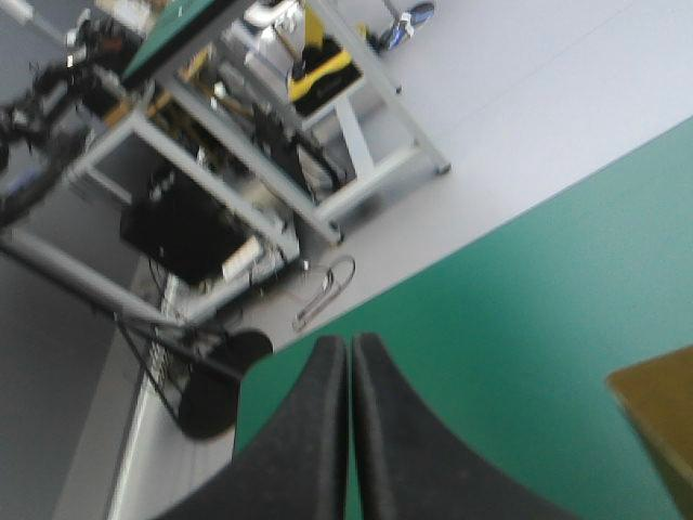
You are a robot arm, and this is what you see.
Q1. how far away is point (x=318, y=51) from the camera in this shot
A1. 386.1 centimeters

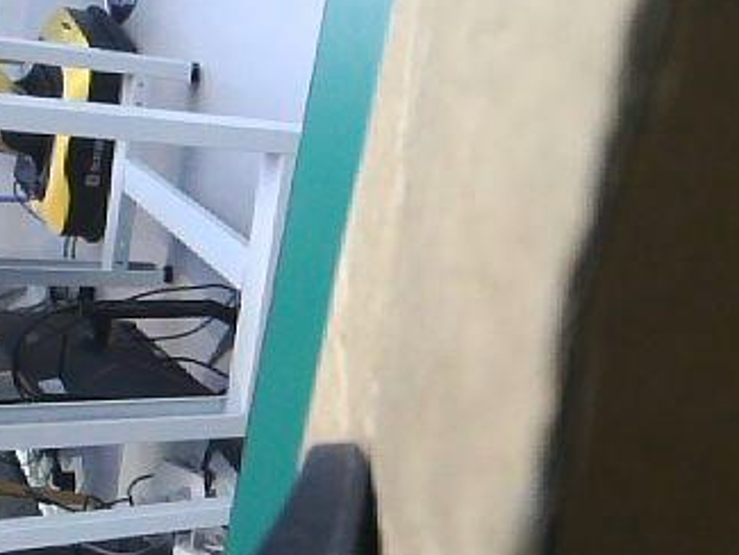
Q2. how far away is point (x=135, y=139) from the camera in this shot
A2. 208.1 centimeters

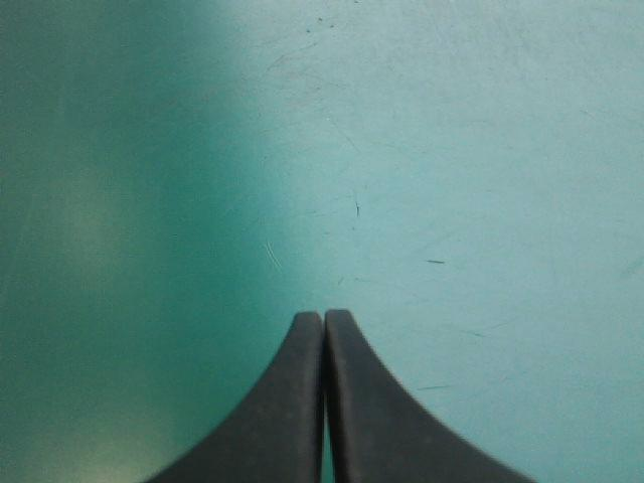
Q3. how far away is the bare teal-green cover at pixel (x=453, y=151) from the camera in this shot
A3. 29.7 centimeters

